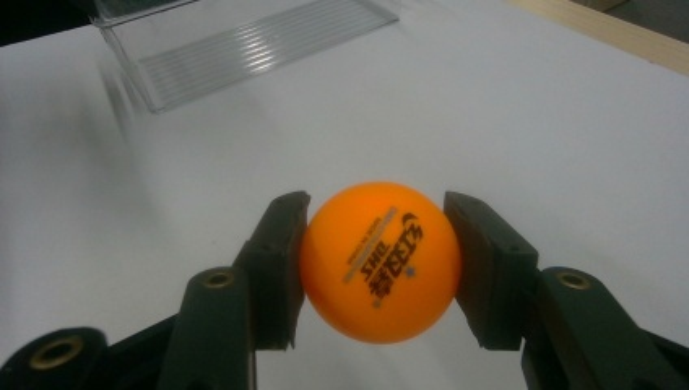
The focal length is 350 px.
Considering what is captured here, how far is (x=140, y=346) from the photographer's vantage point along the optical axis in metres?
0.061

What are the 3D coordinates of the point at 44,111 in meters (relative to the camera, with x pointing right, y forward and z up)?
(-0.252, 0.295, 0.070)

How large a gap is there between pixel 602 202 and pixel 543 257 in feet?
0.190

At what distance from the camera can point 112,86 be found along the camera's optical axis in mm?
310

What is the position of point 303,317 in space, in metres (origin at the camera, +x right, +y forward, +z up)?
(-0.020, 0.176, -0.061)

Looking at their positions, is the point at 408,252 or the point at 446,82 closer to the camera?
the point at 408,252

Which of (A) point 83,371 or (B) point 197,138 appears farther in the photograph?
(B) point 197,138

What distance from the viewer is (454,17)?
35.6 cm

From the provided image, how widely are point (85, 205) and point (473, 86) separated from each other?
0.294 meters

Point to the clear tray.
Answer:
(242, 41)

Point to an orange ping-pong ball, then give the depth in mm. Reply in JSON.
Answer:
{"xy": [381, 260], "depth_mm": 75}

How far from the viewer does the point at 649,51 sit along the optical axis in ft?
1.057

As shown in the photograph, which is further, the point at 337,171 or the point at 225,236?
the point at 337,171

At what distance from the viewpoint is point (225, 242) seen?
0.673 feet

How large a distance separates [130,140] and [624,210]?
334 mm

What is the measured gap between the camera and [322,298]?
0.078 m

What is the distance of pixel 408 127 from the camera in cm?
25.8

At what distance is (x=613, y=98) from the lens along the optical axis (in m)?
0.265

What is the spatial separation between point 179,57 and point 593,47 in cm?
37.6
